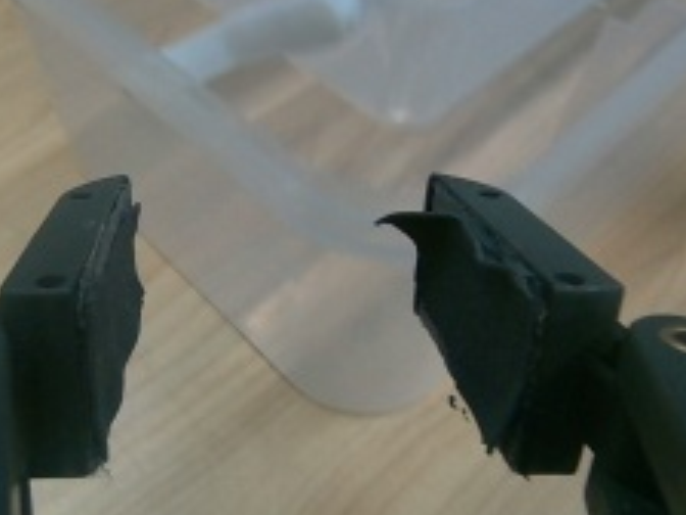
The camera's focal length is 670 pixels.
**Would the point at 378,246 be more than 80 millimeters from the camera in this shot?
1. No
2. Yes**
2. Yes

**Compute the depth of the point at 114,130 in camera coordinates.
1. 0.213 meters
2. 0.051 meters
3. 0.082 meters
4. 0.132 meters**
1. 0.213 meters

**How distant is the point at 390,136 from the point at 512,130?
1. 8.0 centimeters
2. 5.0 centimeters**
2. 5.0 centimeters

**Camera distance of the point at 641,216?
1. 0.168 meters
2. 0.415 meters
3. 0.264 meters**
3. 0.264 meters

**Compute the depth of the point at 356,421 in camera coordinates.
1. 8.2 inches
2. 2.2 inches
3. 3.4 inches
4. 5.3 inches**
1. 8.2 inches

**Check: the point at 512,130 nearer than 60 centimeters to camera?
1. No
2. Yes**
2. Yes

